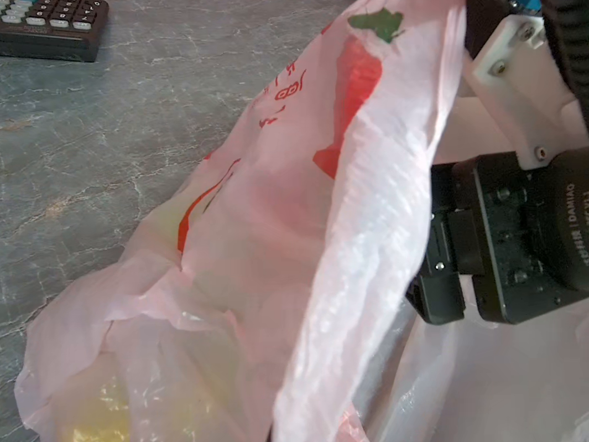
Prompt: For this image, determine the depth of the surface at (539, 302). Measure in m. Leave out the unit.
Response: 0.15

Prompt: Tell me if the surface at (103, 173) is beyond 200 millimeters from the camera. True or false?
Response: True

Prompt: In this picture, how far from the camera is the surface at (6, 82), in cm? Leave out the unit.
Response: 36

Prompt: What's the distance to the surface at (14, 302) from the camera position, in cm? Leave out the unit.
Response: 25

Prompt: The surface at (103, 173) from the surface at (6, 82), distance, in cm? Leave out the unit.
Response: 15

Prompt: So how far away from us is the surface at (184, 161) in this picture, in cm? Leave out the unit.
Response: 35

